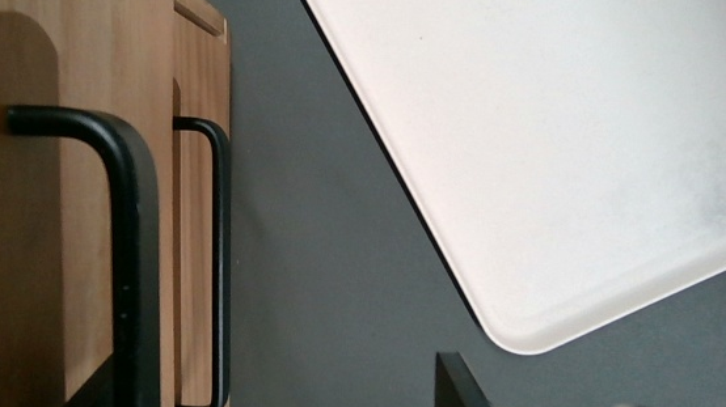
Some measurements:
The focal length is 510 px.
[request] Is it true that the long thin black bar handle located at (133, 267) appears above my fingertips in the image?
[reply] yes
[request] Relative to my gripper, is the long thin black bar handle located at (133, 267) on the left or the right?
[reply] left
